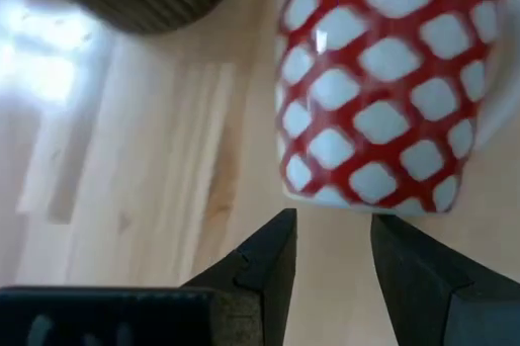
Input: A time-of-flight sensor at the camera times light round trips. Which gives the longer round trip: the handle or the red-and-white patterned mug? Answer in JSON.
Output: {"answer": "the handle"}
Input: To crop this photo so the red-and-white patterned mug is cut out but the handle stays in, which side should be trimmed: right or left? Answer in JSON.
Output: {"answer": "left"}
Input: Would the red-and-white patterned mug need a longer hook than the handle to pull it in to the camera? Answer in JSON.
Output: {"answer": "no"}
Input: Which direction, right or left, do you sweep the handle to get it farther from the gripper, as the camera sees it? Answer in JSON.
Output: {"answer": "right"}
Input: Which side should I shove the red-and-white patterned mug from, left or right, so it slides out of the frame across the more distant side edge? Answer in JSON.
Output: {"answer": "right"}
